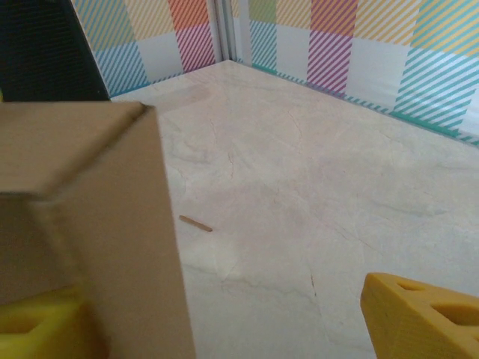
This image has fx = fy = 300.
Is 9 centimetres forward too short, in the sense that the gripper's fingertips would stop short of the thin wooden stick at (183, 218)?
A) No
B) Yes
B

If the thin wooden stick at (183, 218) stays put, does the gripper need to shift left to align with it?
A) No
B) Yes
B

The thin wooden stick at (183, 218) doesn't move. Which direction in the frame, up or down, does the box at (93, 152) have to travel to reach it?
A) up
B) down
B

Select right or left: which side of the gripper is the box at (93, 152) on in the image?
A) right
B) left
B

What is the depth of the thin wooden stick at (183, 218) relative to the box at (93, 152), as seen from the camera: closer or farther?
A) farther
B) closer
A

